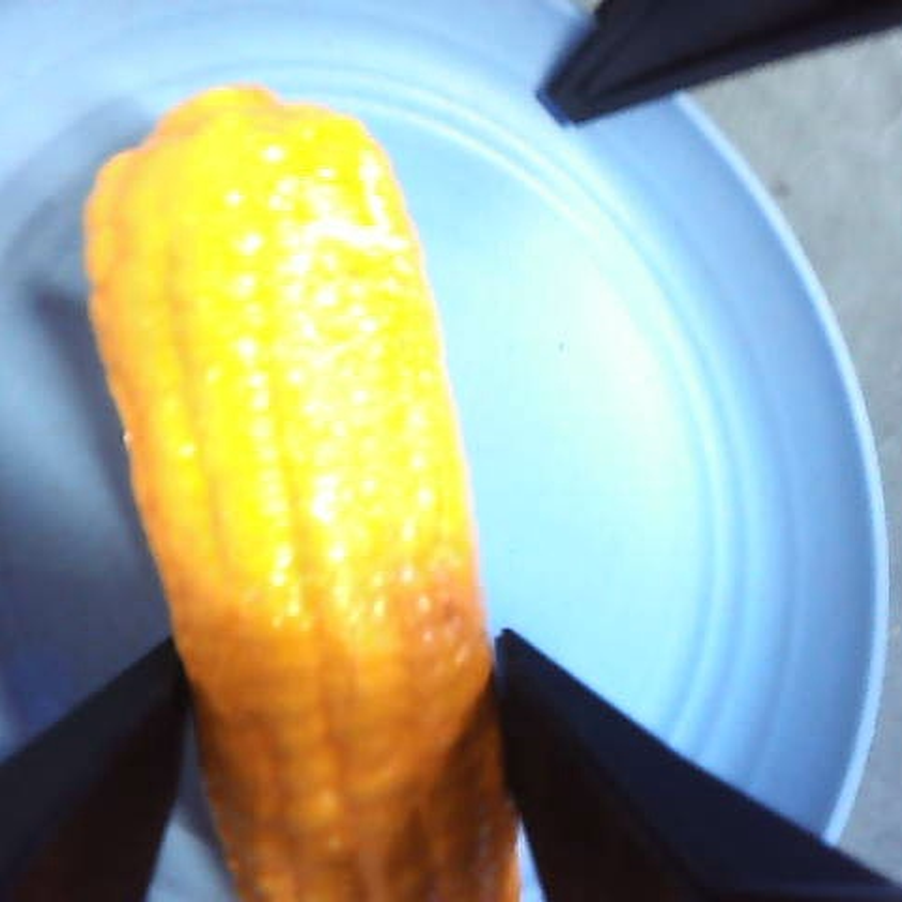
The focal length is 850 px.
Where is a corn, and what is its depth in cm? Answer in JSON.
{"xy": [264, 318], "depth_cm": 9.9}
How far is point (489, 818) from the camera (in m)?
0.110
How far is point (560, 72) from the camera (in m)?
0.184
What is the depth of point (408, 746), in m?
0.102
